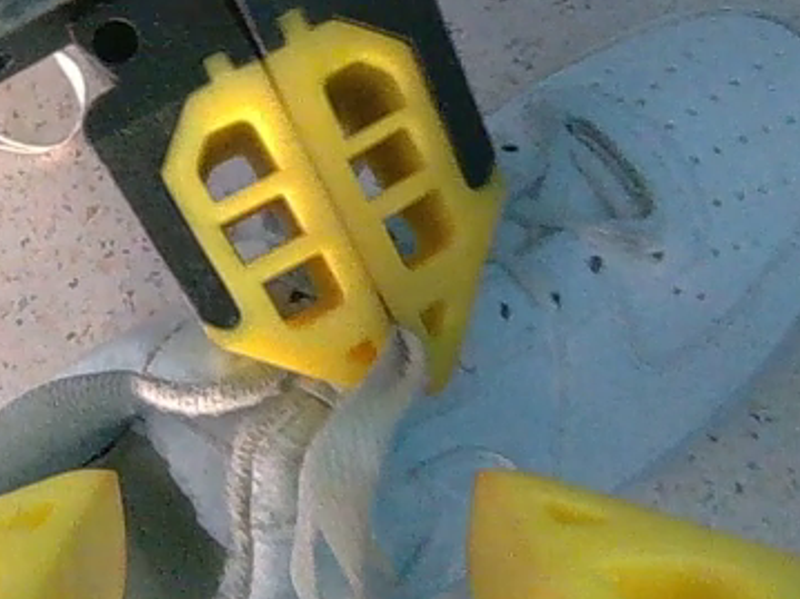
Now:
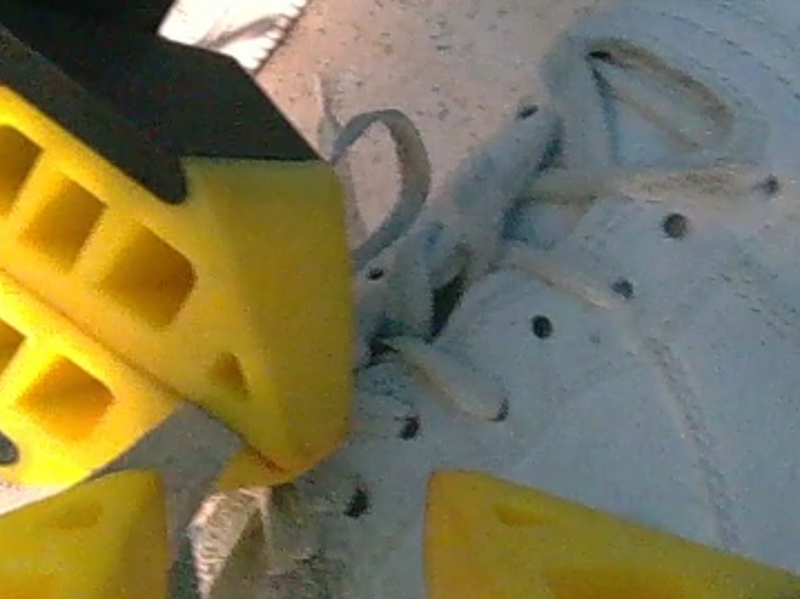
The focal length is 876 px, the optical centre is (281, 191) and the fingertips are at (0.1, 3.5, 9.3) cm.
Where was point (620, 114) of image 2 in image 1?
[574, 176]
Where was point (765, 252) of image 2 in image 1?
[636, 296]
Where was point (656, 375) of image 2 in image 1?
[554, 359]
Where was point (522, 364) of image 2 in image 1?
[486, 333]
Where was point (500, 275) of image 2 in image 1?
[490, 266]
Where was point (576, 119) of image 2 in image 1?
[555, 168]
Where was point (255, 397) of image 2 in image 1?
[442, 338]
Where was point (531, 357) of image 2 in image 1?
[492, 330]
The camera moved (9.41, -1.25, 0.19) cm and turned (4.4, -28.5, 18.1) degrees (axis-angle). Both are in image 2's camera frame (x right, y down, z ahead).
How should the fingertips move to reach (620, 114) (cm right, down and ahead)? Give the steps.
In image 1: (574, 176)
Lens distortion: small
Without the rotation = (574, 176) rotated by (-4.4, 28.5, -18.1) degrees = (1190, 39)
Parallax in x = 1190 − 620 = 570 px
Pixels from centre = 1190 − 281 = 909 px
Depth = (focal length × move right − pixels from centre × move ahead) / parallax = (876 × 9.41 − 909 × 0.19) / 570 = (8243.16 − 172.71) / 570 = 8070.45 / 570 = 14.2 cm
Right of the camera = (x − centre x) × depth / focal length = (620 − 281) × 14.2 / 876 = 5.5 cm
Down from the camera = (y − centre y) × depth / focal length = (114 − 191) × 14.2 / 876 = -1.2 cm
From the fingertips = (right, down, depth) − fingertips = (5.5, -1.2, 14.2) − (0.1, 3.5, 9.3) = (5.4, -4.7, 4.9) cm
If I closed now, would that point be between the fingertips? no
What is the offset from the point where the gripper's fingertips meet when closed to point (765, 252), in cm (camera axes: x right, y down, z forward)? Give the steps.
In image 1: (636, 296)
Lens distortion: small
Without the rotation = (636, 296) rotated by (-4.4, 28.5, -18.1) degrees = (1387, 167)
Parallax in x = 1387 − 765 = 622 px
Pixels from centre = 1387 − 281 = 1106 px
Depth = (focal length × move right − pixels from centre × move ahead) / parallax = (876 × 9.41 − 1106 × 0.19) / 622 = (8243.16 − 210.14) / 622 = 8033.02 / 622 = 12.9 cm
Right of the camera = (x − centre x) × depth / focal length = (765 − 281) × 12.9 / 876 = 7.1 cm
Down from the camera = (y − centre y) × depth / focal length = (252 − 191) × 12.9 / 876 = 0.9 cm
From the fingertips = (right, down, depth) − fingertips = (7.1, 0.9, 12.9) − (0.1, 3.5, 9.3) = (7.0, -2.6, 3.6) cm
If I closed now, would that point be between the fingertips? no
